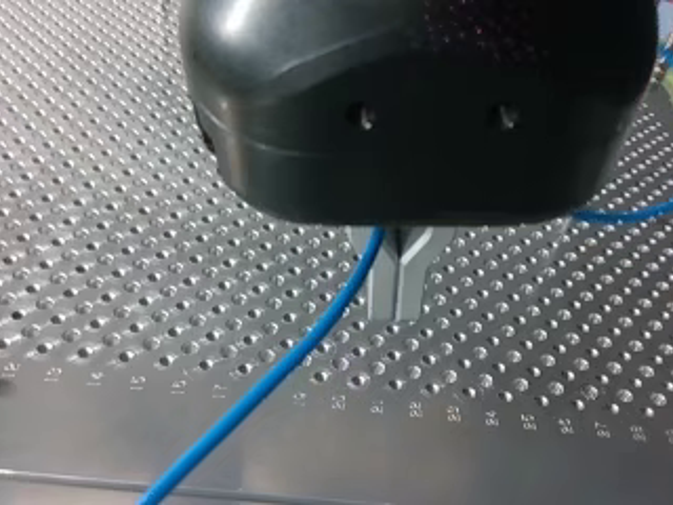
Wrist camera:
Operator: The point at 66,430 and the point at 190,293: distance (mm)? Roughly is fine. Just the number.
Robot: 102
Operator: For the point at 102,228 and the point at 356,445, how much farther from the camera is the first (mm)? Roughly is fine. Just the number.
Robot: 94
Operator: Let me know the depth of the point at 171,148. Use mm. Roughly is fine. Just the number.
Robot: 478
